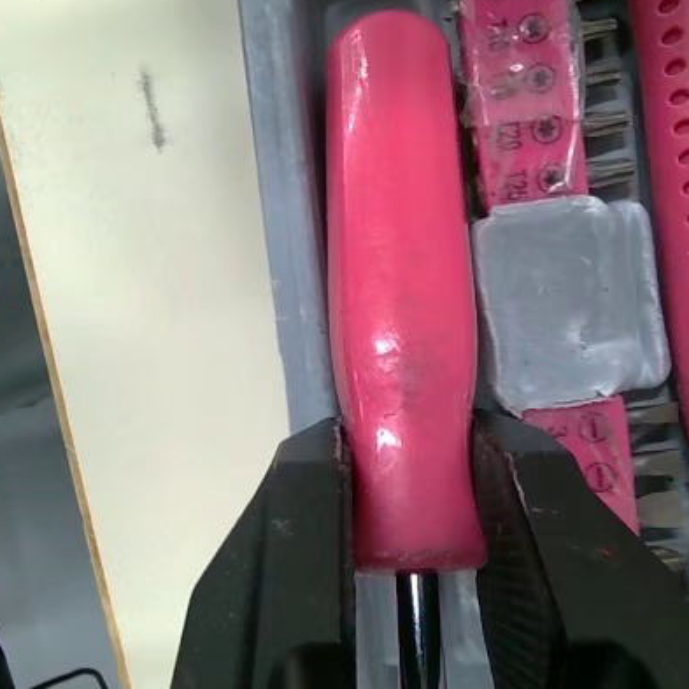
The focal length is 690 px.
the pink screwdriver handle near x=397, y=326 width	2.0 centimetres.
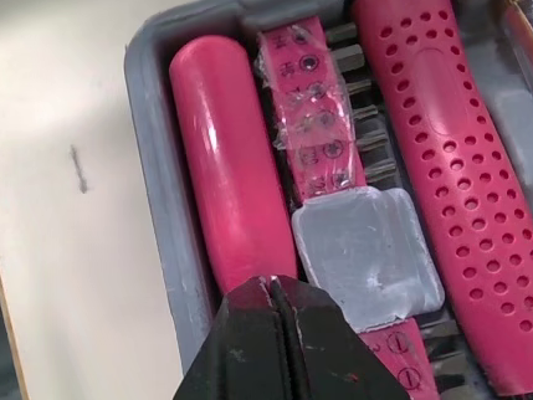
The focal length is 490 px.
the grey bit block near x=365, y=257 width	2.7 centimetres.
